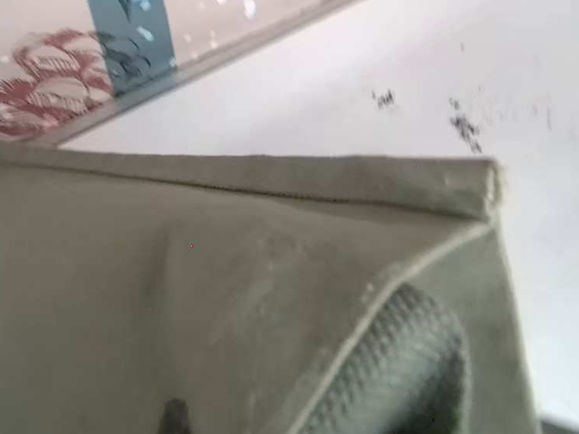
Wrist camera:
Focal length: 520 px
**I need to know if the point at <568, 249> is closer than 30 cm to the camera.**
no

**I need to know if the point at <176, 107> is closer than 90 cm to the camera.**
yes

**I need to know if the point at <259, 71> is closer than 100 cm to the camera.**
yes

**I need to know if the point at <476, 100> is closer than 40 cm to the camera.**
no

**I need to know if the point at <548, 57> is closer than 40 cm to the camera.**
no

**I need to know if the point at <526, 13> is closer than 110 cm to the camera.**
yes

